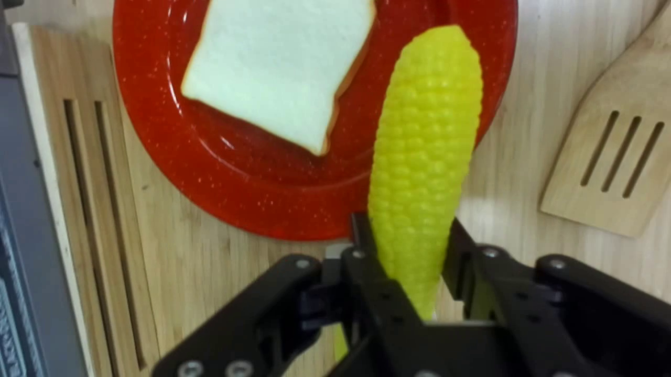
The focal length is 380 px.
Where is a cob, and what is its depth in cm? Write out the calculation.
Pixel: (426, 120)
Edges: (373, 156), (464, 178)
Apparent span = √((464 − 373)² + (178 − 156)²) = 94 px
True span ≈ 3.4 cm
Distance = focal length × true span / apparent span = 380 × 3.4 / 94 = 13.7 cm
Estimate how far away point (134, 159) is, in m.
0.300
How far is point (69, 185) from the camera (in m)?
0.277
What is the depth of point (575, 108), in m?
0.221
